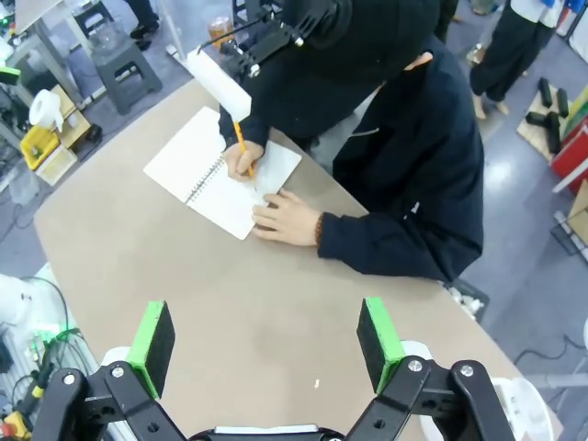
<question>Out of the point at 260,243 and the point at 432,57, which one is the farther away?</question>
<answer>the point at 260,243</answer>
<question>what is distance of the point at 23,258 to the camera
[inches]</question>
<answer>roughly 61.3 inches</answer>
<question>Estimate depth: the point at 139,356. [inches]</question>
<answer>roughly 3.7 inches</answer>
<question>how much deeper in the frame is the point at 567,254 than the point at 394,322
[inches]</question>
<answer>roughly 34.8 inches</answer>
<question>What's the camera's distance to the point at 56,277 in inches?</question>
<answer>roughly 23.9 inches</answer>
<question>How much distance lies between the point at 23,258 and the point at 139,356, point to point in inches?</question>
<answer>roughly 85.7 inches</answer>
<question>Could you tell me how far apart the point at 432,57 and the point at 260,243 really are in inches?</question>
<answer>roughly 17.3 inches</answer>
